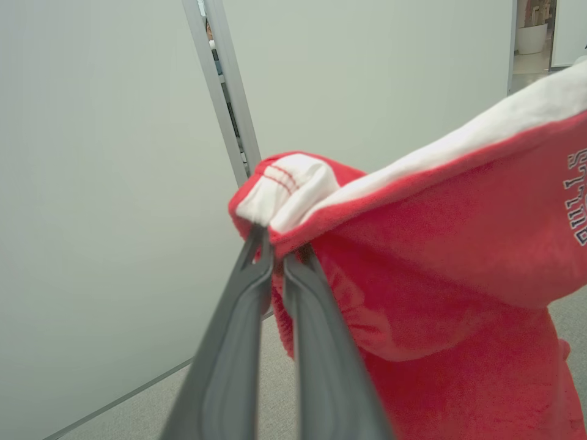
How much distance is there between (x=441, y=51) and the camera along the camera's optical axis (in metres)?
0.895

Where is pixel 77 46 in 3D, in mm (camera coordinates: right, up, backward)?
(-385, 312, -481)

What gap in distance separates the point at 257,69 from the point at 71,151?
1.393ft

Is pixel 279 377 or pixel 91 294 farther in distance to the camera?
pixel 91 294

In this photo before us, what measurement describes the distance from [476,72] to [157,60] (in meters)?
0.985

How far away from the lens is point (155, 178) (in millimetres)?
627

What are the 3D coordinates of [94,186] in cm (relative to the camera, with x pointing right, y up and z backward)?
(-40.6, 6.8, -57.0)

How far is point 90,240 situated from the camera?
596 mm

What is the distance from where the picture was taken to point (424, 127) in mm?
968

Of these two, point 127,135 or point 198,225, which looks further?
point 198,225

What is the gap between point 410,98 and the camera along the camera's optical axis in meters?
0.903

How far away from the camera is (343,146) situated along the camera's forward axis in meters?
0.848

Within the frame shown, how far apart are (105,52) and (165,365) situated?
766mm

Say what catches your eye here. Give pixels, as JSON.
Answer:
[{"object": "garment", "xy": [458, 244]}]

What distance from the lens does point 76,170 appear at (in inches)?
21.40

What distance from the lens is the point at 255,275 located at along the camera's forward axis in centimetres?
7.7

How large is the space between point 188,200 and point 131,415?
16.84 inches

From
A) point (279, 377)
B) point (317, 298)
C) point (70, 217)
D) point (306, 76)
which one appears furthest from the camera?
point (306, 76)
